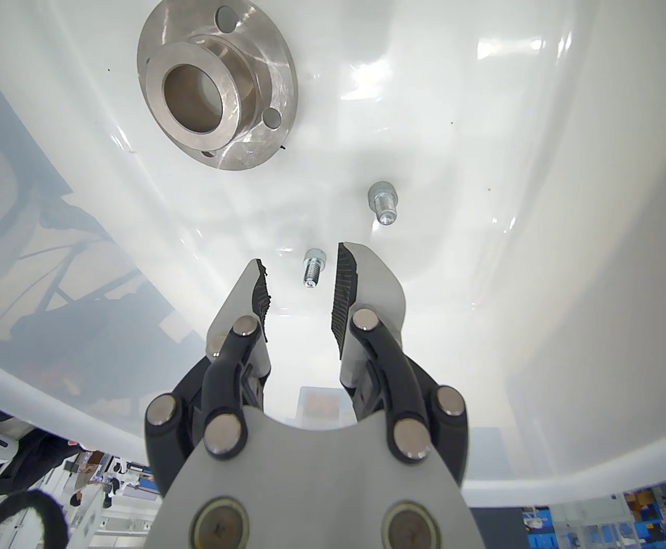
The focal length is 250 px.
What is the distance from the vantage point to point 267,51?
0.246 feet

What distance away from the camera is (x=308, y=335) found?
204 mm

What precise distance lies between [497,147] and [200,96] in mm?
109

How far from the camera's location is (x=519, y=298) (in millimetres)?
146

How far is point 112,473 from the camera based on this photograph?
12.021 feet

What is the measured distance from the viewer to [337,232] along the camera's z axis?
0.420 ft

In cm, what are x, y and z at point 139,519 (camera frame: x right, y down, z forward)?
(-268.0, 384.5, 347.4)

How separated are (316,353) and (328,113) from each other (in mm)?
191

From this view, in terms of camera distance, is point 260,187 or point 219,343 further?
point 260,187

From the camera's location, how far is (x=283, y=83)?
0.082m

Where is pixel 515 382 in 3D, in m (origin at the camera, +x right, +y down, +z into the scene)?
(0.174, 0.101, 0.204)

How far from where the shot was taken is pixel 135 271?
172mm

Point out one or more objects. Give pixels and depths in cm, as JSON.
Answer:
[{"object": "small silver bolt", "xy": [316, 267], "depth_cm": 13.6}, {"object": "white tray", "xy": [493, 260], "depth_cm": 12.9}, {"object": "metal flange", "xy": [217, 82], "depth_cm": 6.9}]

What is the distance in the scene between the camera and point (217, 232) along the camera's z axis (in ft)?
0.455

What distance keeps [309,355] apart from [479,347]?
0.470 ft

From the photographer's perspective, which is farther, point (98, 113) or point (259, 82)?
point (98, 113)

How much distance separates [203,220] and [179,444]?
10.5cm

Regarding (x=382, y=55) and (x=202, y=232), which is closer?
(x=382, y=55)
